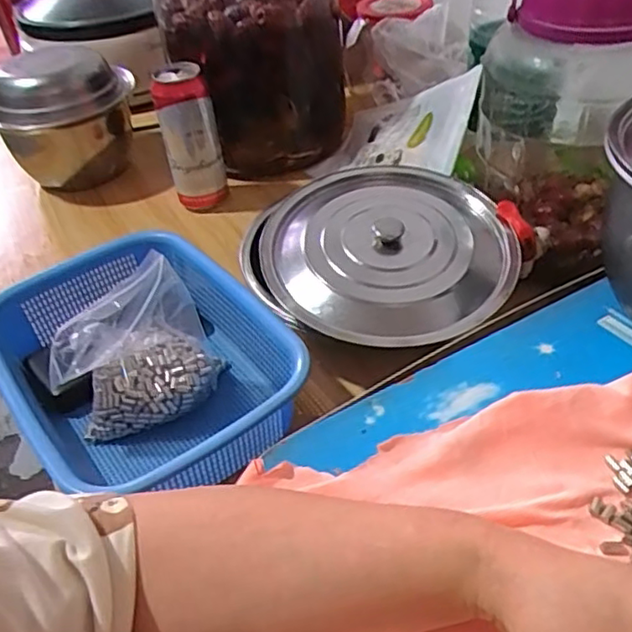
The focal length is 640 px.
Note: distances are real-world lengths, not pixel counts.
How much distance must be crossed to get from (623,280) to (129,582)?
1.306ft

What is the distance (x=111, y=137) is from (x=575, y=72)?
61.3cm

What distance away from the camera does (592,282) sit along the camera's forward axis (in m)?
0.522

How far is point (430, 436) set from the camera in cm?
41.1

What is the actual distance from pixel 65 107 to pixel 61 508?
61.1cm

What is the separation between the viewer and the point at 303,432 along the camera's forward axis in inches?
17.13

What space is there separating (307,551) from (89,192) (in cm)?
69.7

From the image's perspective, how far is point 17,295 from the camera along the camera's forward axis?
1.915 feet

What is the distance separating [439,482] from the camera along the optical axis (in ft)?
1.270

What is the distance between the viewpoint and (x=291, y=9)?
2.467 ft

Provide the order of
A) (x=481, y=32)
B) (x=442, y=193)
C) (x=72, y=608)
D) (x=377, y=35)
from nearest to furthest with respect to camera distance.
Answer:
(x=72, y=608)
(x=442, y=193)
(x=481, y=32)
(x=377, y=35)

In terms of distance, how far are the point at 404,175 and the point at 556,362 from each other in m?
0.252

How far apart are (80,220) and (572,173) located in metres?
0.607

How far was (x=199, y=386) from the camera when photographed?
0.518 meters

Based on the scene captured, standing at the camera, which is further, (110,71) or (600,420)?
(110,71)

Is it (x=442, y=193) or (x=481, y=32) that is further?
(x=481, y=32)

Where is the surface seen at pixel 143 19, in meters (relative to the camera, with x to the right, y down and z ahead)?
(-0.256, -0.440, 0.945)

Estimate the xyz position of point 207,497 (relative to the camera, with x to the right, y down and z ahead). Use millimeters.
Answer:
(-57, 95, 334)

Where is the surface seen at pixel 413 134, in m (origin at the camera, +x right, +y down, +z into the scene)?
(0.113, -0.210, 0.736)

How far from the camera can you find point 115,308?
0.499 metres

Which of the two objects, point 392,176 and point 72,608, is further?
point 392,176

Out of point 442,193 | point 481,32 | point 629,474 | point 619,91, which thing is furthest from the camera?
point 481,32

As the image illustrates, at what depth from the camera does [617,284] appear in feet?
1.604
